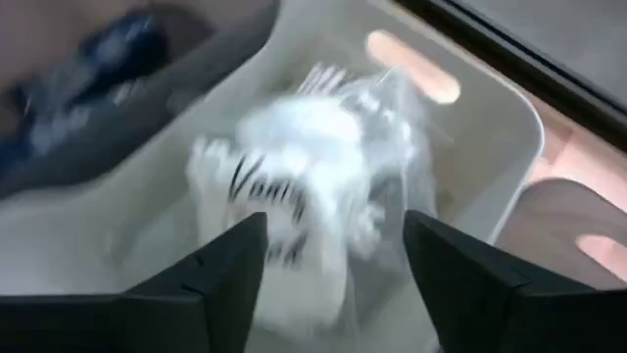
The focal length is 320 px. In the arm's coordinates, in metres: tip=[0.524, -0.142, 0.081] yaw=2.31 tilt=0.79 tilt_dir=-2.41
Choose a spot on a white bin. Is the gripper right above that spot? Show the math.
White bin: pixel (60, 225)
Spot straight below the gripper: (337, 244)
Offset right in the picture: about -0.110 m
Offset up in the picture: about 0.004 m
Picture right, in the arm's axes = (cos(yaw), sin(yaw)) = (cos(2.31), sin(2.31)) = (-0.674, 0.739)
Picture up, in the arm's axes = (-sin(yaw), cos(yaw)) = (-0.739, -0.674)
Move = offset right * picture right + offset up * picture up = -0.110 * (-0.674, 0.739) + 0.004 * (-0.739, -0.674) = (0.071, -0.084) m
New position = tip + move = (0.524, -0.142) + (0.071, -0.084) = (0.595, -0.226) m
Length of the move = sqrt(0.071^2 + (-0.084)^2) = 0.110 m
Lined up (within 0.02 m)? 0.110 >= 0.02, so no
